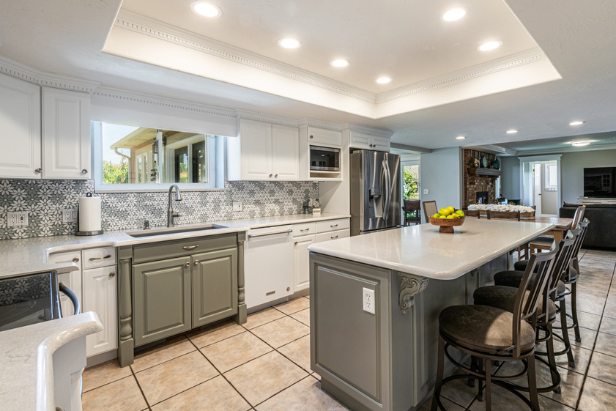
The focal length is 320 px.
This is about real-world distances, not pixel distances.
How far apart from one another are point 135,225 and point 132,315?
924 millimetres

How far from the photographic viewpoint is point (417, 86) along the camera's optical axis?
3484mm

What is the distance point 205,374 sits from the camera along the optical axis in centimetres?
236

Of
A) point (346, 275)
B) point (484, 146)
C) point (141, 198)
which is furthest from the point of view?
point (484, 146)

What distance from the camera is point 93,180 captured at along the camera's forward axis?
298 centimetres

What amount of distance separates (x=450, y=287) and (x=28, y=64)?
3.27 m

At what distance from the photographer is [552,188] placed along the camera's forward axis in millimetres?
10141

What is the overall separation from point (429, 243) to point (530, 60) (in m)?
1.99

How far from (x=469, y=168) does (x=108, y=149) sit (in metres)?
7.31

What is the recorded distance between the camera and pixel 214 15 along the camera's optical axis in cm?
215

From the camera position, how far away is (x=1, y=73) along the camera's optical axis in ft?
7.44

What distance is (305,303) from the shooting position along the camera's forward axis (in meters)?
3.66

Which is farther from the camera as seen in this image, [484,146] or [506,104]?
[484,146]

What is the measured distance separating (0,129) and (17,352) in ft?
7.16

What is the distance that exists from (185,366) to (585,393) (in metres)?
2.65

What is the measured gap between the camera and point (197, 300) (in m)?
2.88

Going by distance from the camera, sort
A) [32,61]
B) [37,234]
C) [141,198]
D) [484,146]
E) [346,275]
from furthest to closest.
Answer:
[484,146], [141,198], [37,234], [32,61], [346,275]

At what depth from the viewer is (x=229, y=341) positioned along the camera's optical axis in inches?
112

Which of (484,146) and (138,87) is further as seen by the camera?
(484,146)

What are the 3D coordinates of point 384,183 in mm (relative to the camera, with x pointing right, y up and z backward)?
(1118, 324, -4580)

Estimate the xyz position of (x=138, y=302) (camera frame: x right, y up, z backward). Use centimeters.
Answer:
(-129, -74, -259)

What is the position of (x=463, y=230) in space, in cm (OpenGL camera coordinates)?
(134, -21, -269)

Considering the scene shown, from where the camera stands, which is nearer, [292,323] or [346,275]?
[346,275]
